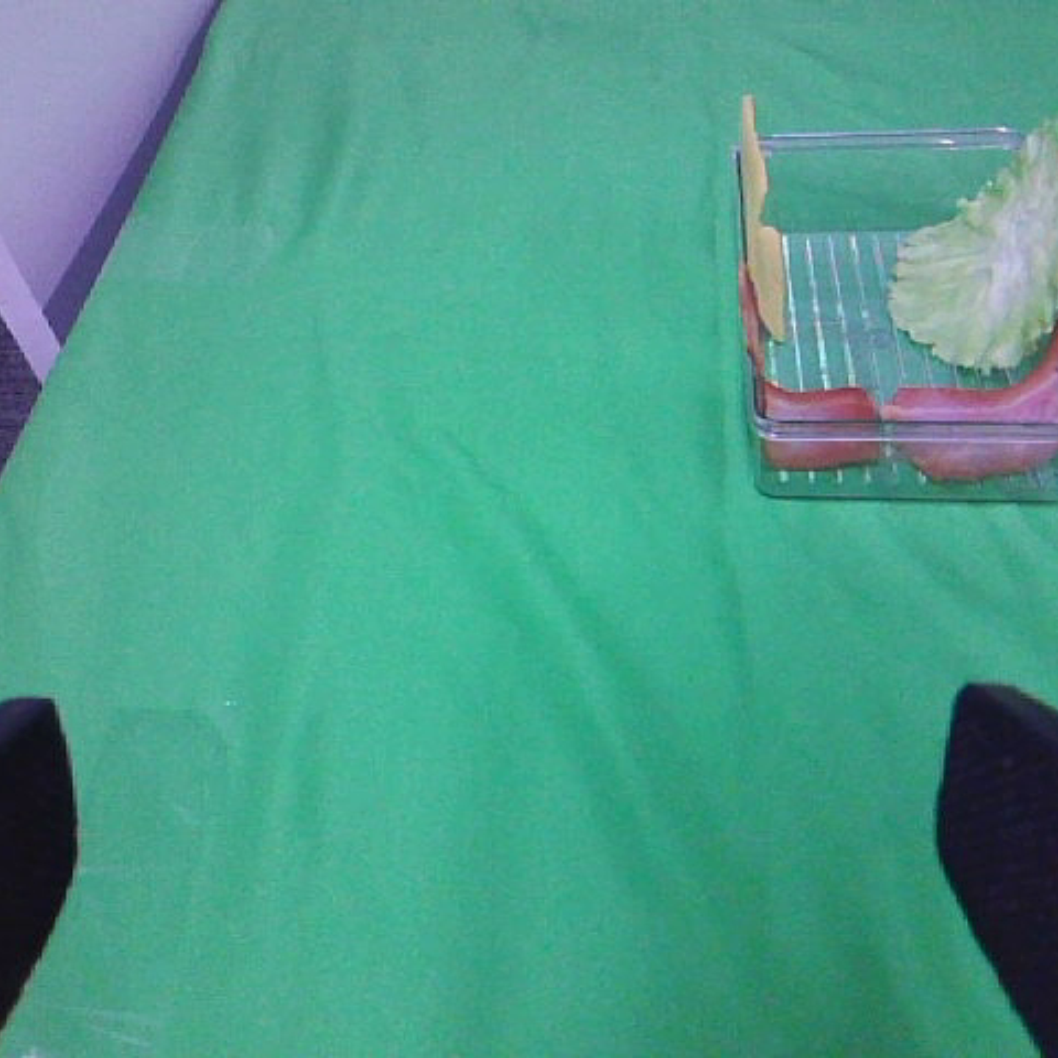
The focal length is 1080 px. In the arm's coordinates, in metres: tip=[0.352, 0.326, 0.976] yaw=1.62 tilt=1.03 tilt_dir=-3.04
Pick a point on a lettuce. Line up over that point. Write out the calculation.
Lettuce: at (1003, 247)
Where the gripper would land: below the picture
Error right in the picture ≈ 0.206 m
Error up in the picture ≈ 0.325 m
Picture right, in the arm's axes = (cos(yaw), sin(yaw)) = (cos(1.62), sin(1.62)) = (-0.049, 0.999)
Picture up, in the arm's axes = (-sin(yaw), cos(yaw)) = (-0.999, -0.049)
Move = error right × picture right + error up × picture up = 0.206 × (-0.049, 0.999) + 0.325 × (-0.999, -0.049) = (-0.335, 0.190) m
New position = tip + move = (0.352, 0.326) + (-0.335, 0.190) = (0.017, 0.516) m
Length of the move = √((-0.335)² + 0.190²) = 0.385 m
Lined up already (within 0.02 m)? 0.385 ≥ 0.02, so no
